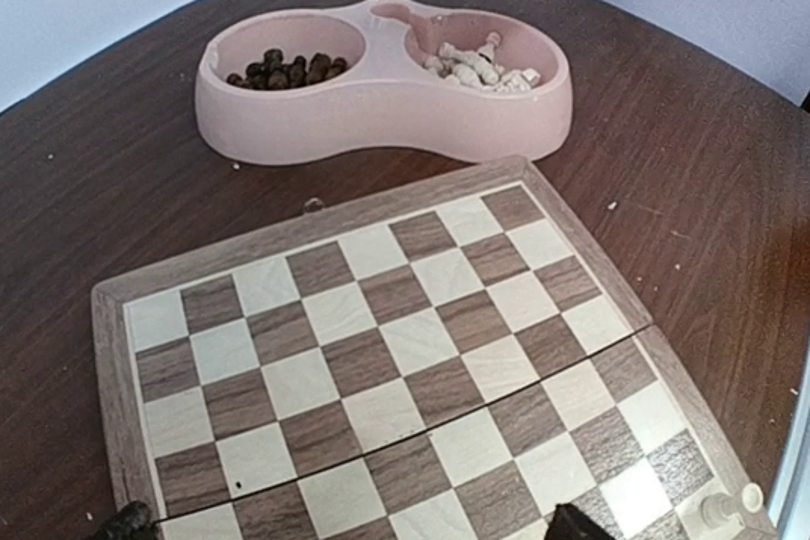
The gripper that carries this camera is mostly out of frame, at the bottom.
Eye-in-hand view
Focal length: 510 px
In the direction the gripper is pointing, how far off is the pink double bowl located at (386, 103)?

Something like 297 mm.

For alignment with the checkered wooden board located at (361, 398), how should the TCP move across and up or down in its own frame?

Move 4 mm right and 60 mm down.

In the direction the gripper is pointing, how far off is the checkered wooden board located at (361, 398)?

Something like 123 mm.

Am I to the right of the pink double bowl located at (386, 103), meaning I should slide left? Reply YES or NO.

NO

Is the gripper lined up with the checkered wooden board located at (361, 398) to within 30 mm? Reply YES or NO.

NO

